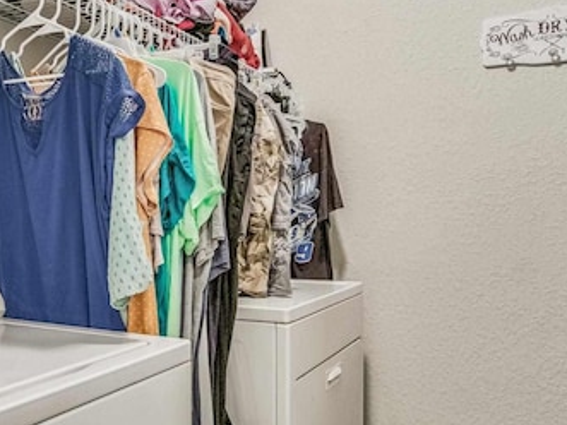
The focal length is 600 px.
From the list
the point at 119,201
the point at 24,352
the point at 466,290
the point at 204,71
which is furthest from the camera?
the point at 466,290

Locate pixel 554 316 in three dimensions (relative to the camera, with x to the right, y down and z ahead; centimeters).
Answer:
(88, 34, 201)

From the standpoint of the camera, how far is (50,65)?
1.57 metres

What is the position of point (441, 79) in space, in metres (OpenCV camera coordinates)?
(0.55, -0.46, 2.14)

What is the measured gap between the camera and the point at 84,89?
44.5 inches

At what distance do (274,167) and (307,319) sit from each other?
438 millimetres

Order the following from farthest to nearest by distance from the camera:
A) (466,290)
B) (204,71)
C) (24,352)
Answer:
(466,290)
(204,71)
(24,352)

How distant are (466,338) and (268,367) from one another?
948 mm

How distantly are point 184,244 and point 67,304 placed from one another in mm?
258

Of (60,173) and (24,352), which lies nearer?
(24,352)

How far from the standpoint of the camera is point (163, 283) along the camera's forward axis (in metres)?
1.21

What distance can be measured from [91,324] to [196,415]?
0.95 feet

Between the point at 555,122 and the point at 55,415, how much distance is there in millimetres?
1831

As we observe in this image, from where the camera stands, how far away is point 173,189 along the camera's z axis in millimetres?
1196

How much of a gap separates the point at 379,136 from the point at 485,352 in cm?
84

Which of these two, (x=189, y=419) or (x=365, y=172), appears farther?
(x=365, y=172)

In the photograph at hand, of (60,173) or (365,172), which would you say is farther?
(365,172)

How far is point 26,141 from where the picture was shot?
3.90 feet

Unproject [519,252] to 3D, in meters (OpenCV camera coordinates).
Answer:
(0.78, 0.13, 2.05)

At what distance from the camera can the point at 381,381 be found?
2.20 meters

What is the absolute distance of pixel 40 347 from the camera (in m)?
0.93

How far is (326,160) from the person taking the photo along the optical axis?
7.07ft

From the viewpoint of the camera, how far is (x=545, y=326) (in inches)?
79.2
